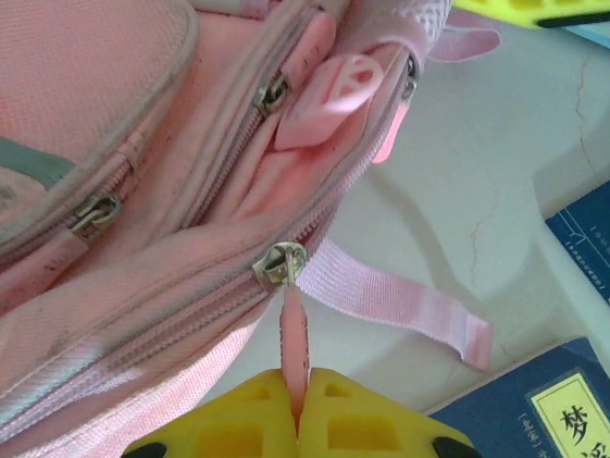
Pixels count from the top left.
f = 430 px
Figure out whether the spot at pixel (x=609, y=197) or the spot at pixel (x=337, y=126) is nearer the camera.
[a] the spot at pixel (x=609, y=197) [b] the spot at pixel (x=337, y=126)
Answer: b
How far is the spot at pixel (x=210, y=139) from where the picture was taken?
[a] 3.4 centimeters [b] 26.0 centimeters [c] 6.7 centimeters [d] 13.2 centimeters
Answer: d
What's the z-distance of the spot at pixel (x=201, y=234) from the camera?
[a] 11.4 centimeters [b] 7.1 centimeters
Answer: a
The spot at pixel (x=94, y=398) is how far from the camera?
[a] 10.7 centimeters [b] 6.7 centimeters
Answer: a
